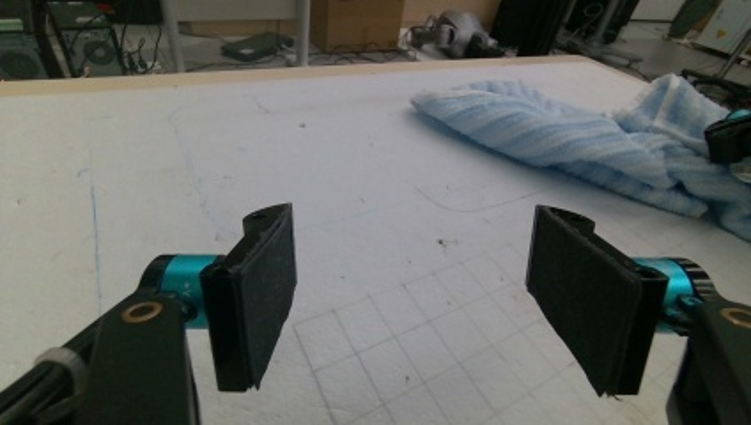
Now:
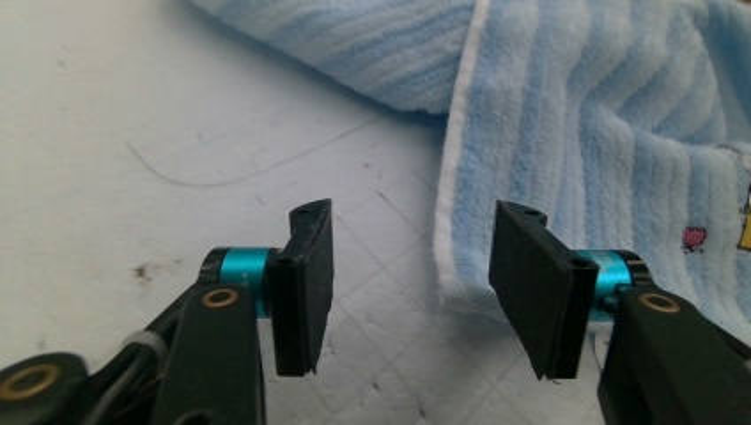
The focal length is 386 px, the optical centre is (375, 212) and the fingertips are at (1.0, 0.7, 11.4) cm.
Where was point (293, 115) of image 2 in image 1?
[494, 183]
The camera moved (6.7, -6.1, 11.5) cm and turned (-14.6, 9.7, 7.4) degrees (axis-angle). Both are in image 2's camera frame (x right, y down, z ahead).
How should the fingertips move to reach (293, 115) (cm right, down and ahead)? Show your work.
Match in image 1: (494, 183)
Lens distortion: small
With the camera's turn undone = (494, 183) rotated by (14.6, -9.7, -7.4) degrees = (419, 71)
Shift in x = 419 - 293 = 126 px
Pixels from centre = 419 - 375 = 44 px
Depth = (focal length × move right - pixels from centre × move ahead) / shift = (386 × 6.7 - 44 × 11.5) / 126 = (2586.2 - 506) / 126 = 2080.2 / 126 = 16.5 cm
Right of the camera = (x - centre x) × depth / focal length = (293 - 375) × 16.5 / 386 = -3.5 cm
Down from the camera = (y - centre y) × depth / focal length = (115 - 212) × 16.5 / 386 = -4.1 cm
From the fingertips = (right, down, depth) - fingertips = (-3.5, -4.1, 16.5) - (1.0, 0.7, 11.4) = (-4.5, -4.8, 5.1) cm
Between the fingers? no
